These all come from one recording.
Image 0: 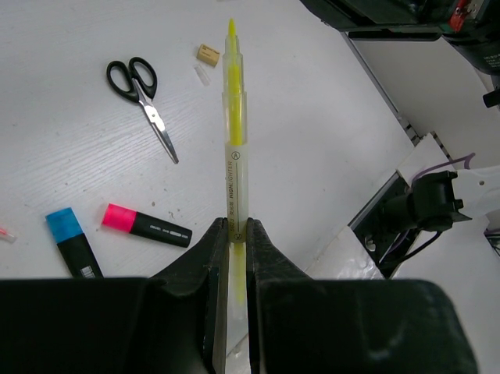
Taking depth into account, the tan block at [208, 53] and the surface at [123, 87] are 14.4 cm apart.
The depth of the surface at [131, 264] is 35.2 cm.
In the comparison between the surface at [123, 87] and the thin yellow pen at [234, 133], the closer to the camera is the thin yellow pen at [234, 133].
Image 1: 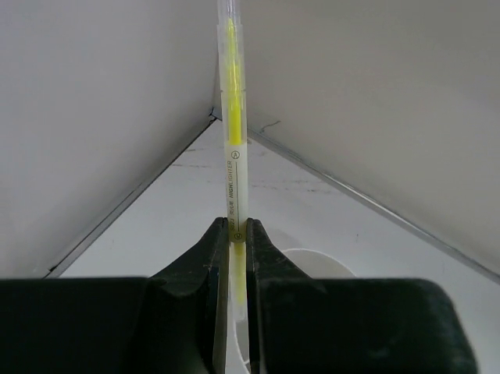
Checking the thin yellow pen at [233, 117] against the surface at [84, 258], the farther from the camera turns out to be the surface at [84, 258].
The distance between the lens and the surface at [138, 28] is 30.3 cm.
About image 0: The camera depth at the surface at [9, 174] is 32.0 cm.
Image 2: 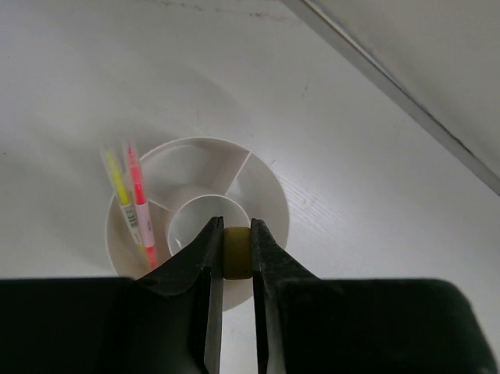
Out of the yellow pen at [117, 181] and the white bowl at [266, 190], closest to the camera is the yellow pen.
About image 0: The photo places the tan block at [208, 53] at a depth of 47.3 cm.
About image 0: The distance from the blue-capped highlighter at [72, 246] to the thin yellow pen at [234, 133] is 28.0 cm.
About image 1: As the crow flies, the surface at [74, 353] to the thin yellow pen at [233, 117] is 10.1 cm.
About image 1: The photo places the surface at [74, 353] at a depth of 2.9 cm.
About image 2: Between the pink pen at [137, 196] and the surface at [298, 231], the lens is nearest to the pink pen at [137, 196].
